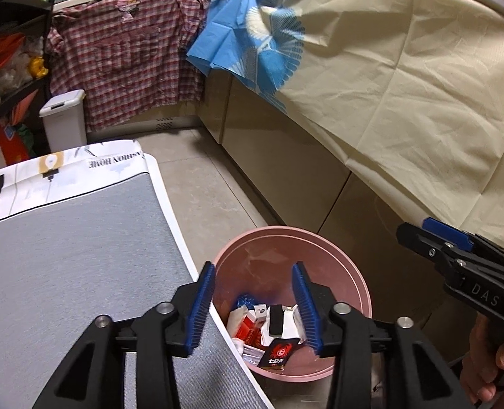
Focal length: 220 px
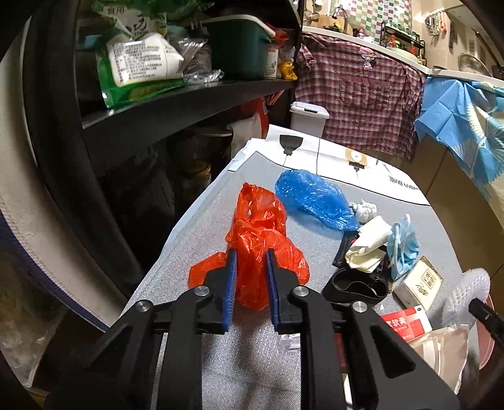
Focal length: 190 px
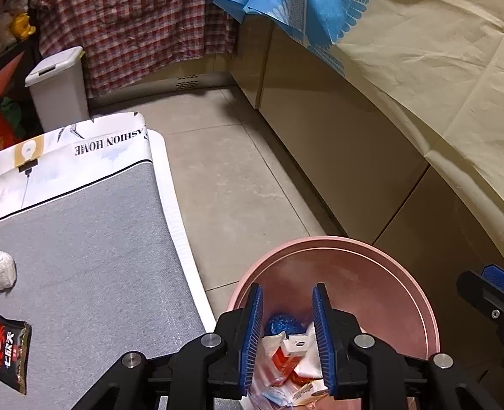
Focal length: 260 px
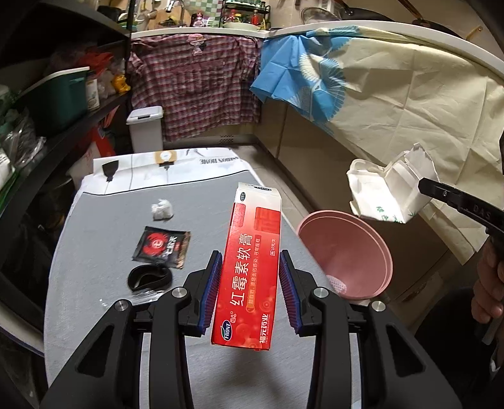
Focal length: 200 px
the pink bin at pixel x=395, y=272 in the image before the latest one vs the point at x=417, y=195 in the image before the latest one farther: point at x=417, y=195 in the image before the latest one
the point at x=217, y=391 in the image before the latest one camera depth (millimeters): 62
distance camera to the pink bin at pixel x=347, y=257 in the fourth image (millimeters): 510
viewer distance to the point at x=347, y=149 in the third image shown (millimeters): 486
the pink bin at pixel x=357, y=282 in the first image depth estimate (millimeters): 318
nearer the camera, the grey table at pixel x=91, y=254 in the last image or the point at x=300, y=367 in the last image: point at x=300, y=367 in the last image
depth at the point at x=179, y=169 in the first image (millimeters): 912
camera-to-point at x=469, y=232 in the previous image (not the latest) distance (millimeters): 258
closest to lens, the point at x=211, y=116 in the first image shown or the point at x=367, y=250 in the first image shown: point at x=367, y=250 in the first image shown
